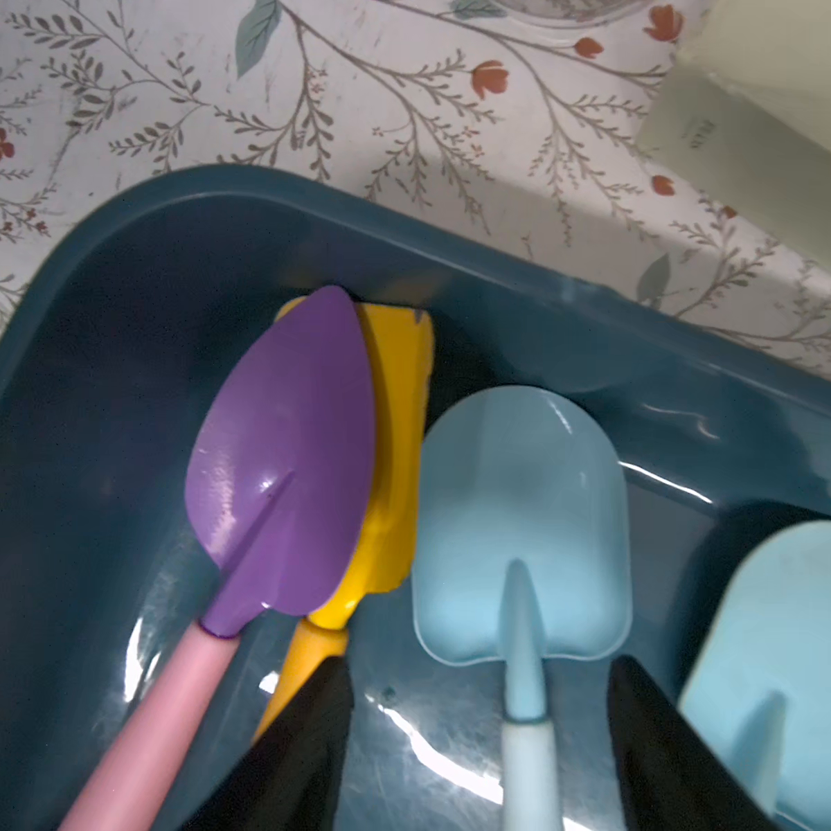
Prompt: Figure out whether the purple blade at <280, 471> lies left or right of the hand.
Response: Left

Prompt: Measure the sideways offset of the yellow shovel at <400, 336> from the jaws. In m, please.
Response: 0.022 meters to the left

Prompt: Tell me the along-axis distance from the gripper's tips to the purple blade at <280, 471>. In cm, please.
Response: 6.3 centimeters

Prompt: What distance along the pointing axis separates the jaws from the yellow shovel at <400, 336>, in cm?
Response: 7.1 centimeters

